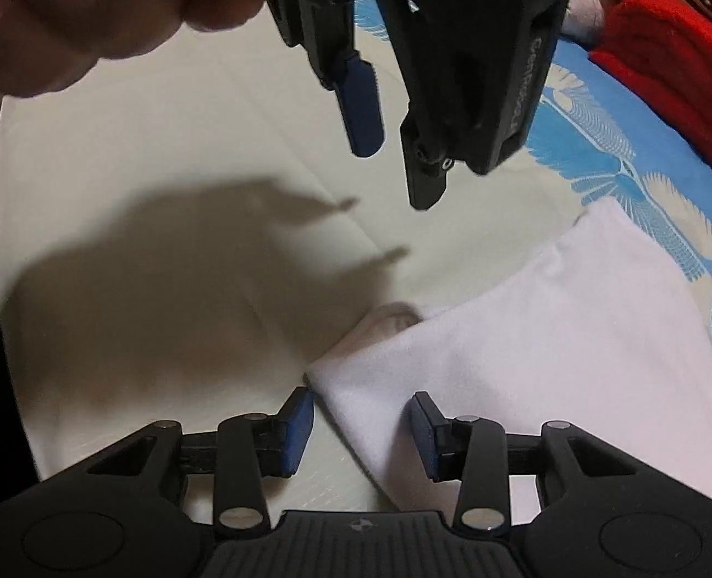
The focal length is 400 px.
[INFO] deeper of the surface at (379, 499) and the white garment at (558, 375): white garment at (558, 375)
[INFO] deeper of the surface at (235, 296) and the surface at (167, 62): surface at (167, 62)
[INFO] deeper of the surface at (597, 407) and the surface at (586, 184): surface at (586, 184)
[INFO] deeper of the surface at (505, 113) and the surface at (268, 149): surface at (268, 149)
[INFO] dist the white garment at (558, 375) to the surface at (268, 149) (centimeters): 23.0
